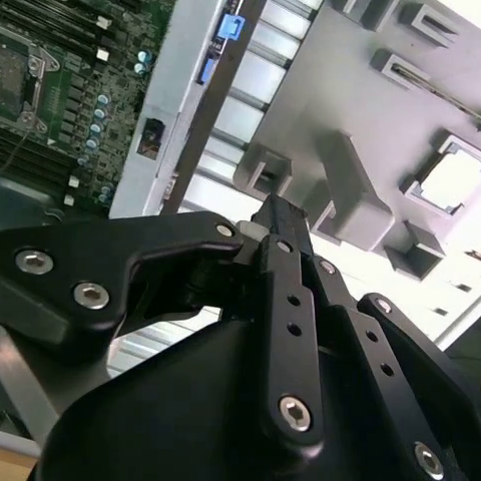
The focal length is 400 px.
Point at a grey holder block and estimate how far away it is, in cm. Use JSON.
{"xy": [416, 265], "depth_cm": 39.0}
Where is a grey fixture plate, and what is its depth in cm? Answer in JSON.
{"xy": [333, 90], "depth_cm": 32.9}
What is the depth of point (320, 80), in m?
0.325
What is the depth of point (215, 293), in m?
0.111
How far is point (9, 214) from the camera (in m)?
0.336
